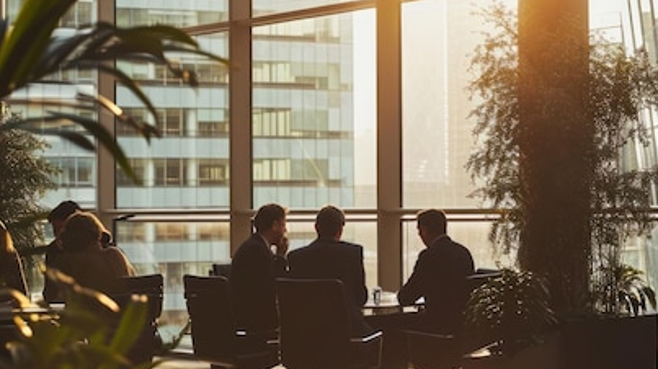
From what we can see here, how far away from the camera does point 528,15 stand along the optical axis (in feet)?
31.2

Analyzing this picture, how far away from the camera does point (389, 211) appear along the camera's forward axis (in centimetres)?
1227

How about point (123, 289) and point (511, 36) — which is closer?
point (123, 289)

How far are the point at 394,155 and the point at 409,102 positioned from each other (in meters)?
0.48

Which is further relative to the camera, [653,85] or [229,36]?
[229,36]

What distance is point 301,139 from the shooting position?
1327cm

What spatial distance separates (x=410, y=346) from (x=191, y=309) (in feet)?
4.47

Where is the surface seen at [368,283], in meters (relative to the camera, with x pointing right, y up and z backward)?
(0.34, -0.86, -12.53)

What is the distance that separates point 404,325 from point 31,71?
7952mm

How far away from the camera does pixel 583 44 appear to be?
30.3 feet

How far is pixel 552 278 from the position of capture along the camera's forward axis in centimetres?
914

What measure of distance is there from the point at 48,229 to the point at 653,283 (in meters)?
6.60

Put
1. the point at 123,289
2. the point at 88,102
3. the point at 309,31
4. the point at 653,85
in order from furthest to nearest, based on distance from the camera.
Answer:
the point at 309,31 > the point at 653,85 > the point at 123,289 > the point at 88,102

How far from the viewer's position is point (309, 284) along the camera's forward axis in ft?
26.3

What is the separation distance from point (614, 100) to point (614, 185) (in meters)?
0.54

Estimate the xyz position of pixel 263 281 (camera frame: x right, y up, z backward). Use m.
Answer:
(-0.39, -0.59, -8.68)

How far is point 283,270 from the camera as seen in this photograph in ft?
30.5

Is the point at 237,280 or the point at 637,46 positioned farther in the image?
the point at 637,46

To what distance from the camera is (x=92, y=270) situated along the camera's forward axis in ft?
26.0

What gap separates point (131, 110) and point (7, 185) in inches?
68.1

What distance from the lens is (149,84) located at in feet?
44.7

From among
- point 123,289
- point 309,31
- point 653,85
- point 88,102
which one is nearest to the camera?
point 88,102

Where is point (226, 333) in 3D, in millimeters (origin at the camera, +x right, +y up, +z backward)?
(-616, -895, -8606)
